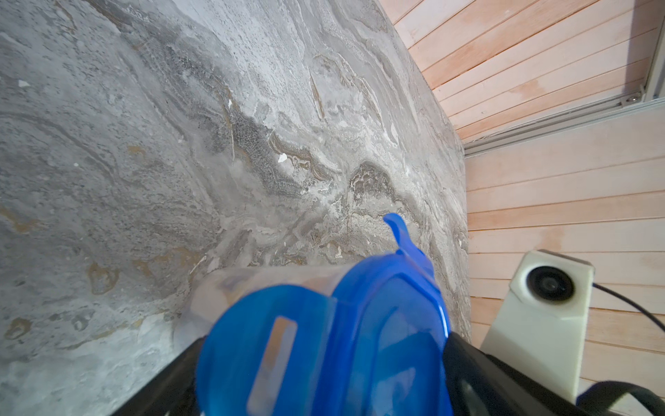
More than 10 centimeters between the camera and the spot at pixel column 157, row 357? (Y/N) Y
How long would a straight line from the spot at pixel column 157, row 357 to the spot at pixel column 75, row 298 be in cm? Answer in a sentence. I get 5.5 centimeters.
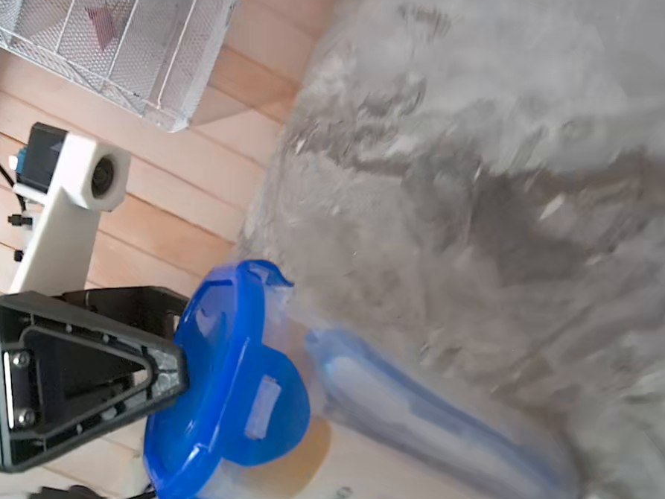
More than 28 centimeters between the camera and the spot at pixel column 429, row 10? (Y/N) Y
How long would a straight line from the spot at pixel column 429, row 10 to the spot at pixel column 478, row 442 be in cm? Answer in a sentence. I get 38.8 centimeters.
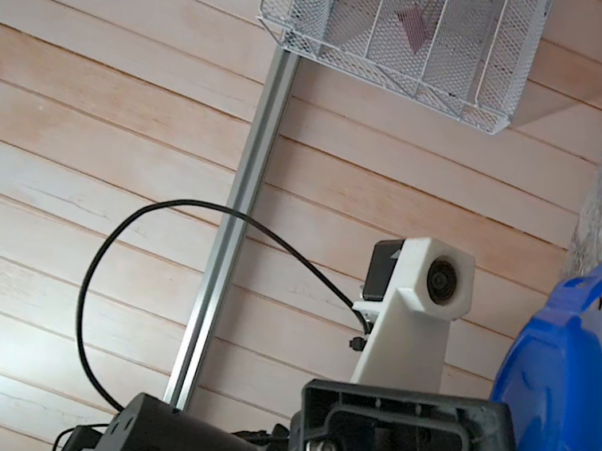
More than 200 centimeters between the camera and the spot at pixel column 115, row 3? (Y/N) N
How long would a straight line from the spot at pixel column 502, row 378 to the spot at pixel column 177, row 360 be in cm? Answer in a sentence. I get 66.9 centimeters.
